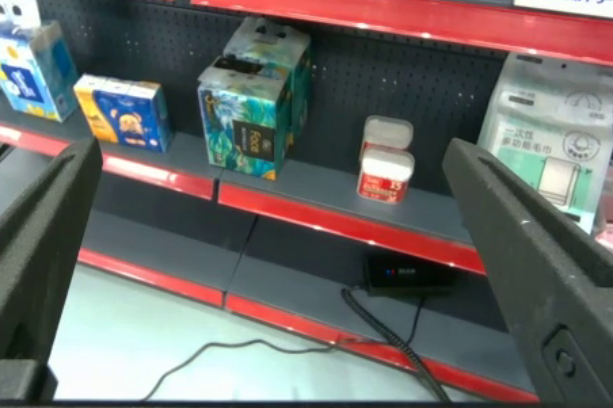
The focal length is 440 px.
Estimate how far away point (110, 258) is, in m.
1.08
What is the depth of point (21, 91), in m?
0.88
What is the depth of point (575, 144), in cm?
70.4
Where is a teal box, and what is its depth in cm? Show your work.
Location: (27, 54)
Opposite edges: (12, 23), (63, 120)
Size in the image = sqrt((63 - 12)**2 + (120 - 23)**2) = 110 px
Actual size ~ 20.0 cm
Depth = focal length * actual size / size in the image = 440 * 20.0 / 110 = 80.0 cm
